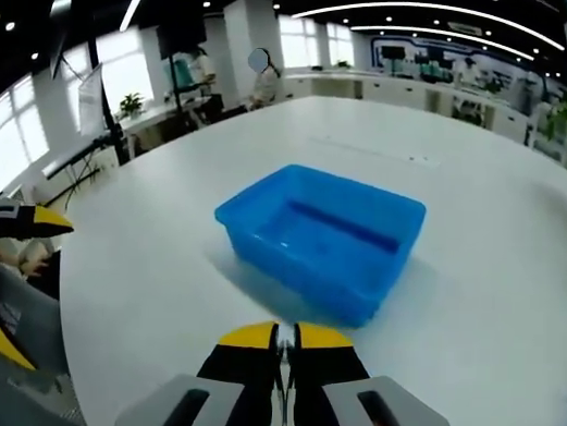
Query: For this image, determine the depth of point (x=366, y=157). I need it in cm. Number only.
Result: 39.5
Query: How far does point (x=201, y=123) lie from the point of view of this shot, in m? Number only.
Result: 2.136
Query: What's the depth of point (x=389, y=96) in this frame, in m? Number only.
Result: 2.137
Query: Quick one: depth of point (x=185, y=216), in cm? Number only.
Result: 30.5
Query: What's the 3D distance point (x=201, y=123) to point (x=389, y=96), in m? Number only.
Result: 2.051
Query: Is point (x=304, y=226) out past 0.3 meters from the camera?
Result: no
